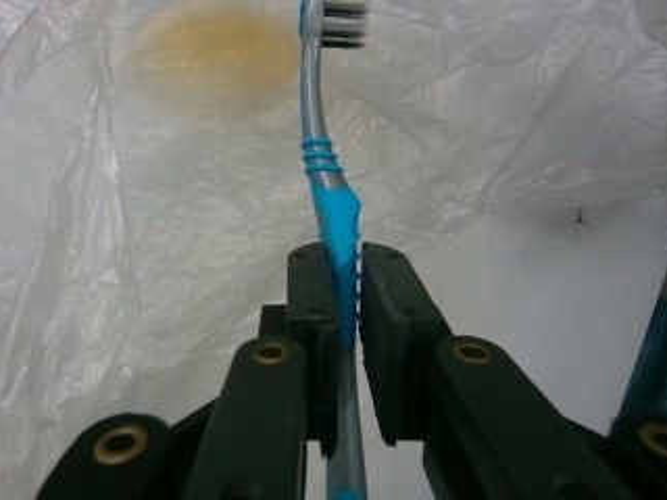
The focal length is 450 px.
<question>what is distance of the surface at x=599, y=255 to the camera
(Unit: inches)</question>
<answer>9.2</answer>
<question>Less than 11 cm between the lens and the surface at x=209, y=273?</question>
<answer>No.</answer>
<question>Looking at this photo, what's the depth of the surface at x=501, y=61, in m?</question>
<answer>0.303</answer>
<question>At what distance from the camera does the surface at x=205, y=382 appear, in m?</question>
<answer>0.182</answer>
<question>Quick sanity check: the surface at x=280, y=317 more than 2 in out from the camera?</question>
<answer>Yes.</answer>
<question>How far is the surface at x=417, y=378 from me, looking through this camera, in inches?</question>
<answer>3.0</answer>
